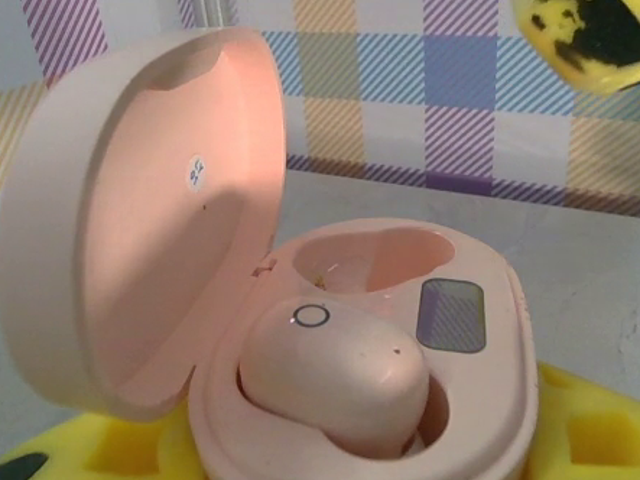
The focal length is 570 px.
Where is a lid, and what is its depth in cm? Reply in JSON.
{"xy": [140, 197], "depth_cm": 6.4}
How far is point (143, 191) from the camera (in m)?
0.07
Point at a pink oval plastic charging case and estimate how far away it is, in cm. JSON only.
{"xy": [137, 266], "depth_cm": 6.2}
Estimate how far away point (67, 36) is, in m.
0.59
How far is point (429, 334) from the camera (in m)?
0.07
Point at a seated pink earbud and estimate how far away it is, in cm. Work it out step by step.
Pixel: (324, 365)
Endpoints: (251, 328), (422, 413)
Span in the image = √((422 - 251)² + (413 - 328)²) = 191 px
True span ≈ 2.1 cm
Distance from the camera = focal length · true span / span in the image = 570 · 2.1 / 191 = 6.3 cm
